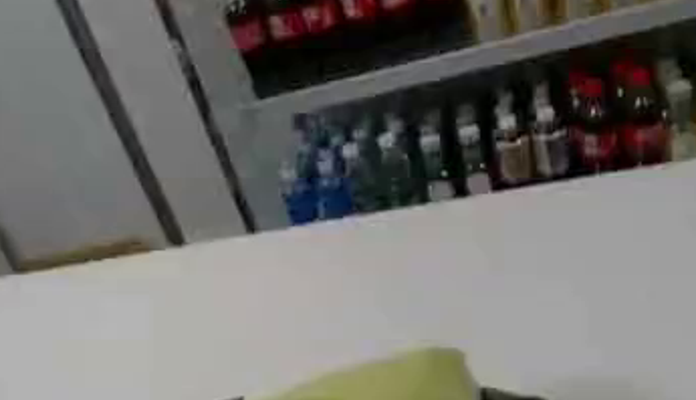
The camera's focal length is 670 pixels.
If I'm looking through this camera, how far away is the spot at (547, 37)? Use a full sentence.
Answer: The spot at (547, 37) has a depth from the camera of 1.1 m.
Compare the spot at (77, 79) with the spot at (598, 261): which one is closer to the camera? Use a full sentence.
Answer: Measured from the camera, the closer of the spot at (77, 79) and the spot at (598, 261) is the spot at (598, 261).
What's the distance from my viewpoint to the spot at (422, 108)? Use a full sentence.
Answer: In camera coordinates, the spot at (422, 108) has a depth of 1.4 m.
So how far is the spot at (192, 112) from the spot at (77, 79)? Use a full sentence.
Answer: The spot at (192, 112) and the spot at (77, 79) are 0.4 m apart.
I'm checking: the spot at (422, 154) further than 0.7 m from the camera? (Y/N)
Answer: Y
